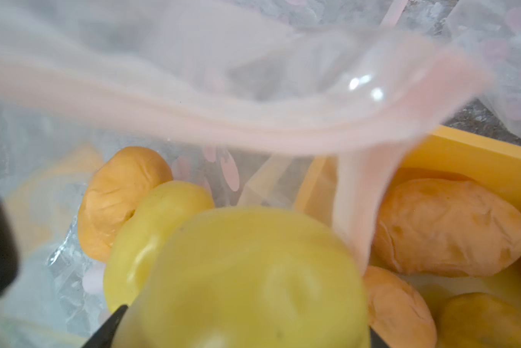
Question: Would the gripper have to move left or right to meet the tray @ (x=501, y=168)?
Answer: Right.

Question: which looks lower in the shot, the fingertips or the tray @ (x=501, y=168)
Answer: The fingertips.

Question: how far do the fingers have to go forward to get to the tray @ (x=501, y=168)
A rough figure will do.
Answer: 0.08 m.

